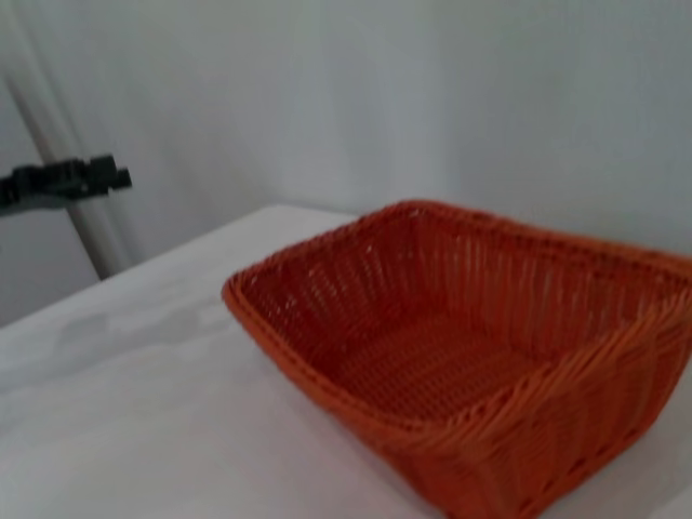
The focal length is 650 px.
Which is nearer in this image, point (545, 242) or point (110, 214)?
point (545, 242)

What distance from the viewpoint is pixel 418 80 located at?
698 millimetres

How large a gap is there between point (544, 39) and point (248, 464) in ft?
1.39

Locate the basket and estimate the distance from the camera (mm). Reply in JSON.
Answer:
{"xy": [477, 346], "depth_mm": 535}

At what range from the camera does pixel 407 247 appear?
60.1 centimetres

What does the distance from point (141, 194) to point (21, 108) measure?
1.592ft

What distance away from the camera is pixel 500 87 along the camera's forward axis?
62.7cm

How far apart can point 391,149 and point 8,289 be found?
42.74 inches

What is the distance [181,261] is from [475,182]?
0.42 metres

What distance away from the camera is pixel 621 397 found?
0.36 meters

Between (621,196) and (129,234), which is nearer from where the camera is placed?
(621,196)

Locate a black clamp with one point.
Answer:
(65, 178)

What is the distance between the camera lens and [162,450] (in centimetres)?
52.2

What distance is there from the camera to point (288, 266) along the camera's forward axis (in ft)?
1.78

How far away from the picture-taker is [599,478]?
40.5 centimetres

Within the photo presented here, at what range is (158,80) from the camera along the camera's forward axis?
109.5 centimetres

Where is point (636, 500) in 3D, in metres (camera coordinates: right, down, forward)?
(0.165, 0.140, 0.387)

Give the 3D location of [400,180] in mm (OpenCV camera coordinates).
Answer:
(57, -99, 794)

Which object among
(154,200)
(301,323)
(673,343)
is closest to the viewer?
(673,343)
